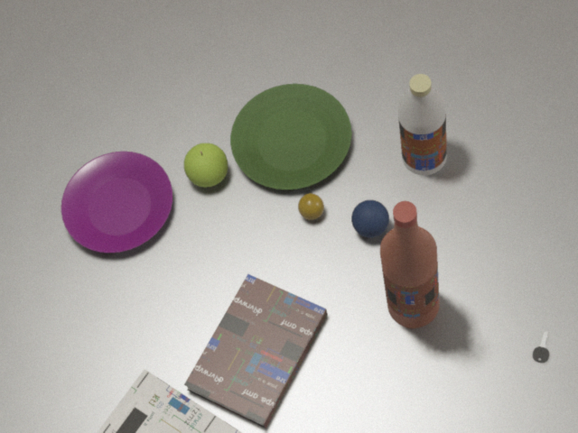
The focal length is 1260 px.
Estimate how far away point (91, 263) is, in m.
1.928
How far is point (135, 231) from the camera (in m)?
1.936
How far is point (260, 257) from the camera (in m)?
1.897
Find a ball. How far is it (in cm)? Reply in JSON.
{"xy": [311, 207], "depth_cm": 188.2}
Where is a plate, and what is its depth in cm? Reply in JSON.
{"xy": [116, 201], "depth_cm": 196.6}
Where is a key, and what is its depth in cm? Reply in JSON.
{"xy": [541, 351], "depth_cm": 177.4}
